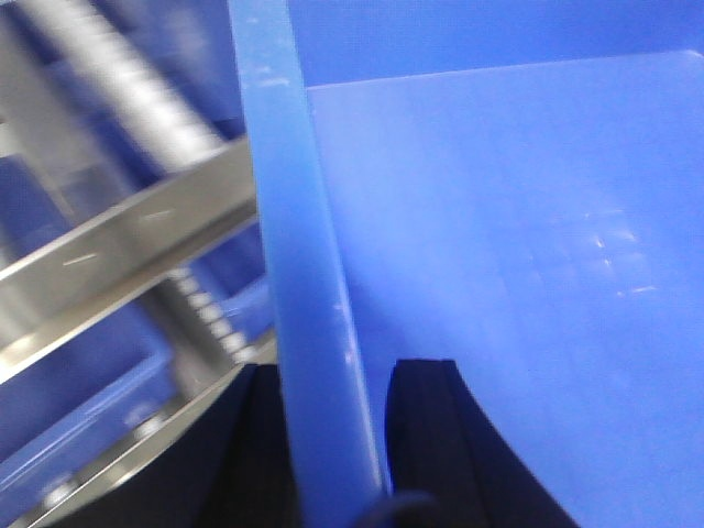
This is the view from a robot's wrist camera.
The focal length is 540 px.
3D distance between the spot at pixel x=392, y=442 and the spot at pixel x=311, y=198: 49 millimeters.
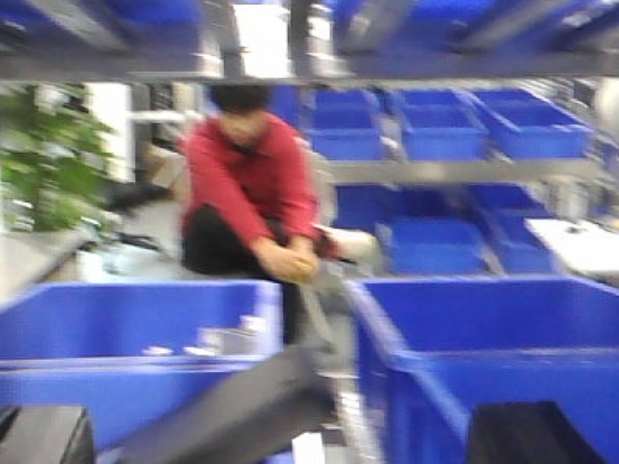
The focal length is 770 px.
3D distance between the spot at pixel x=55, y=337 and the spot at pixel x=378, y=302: 485 millimeters.
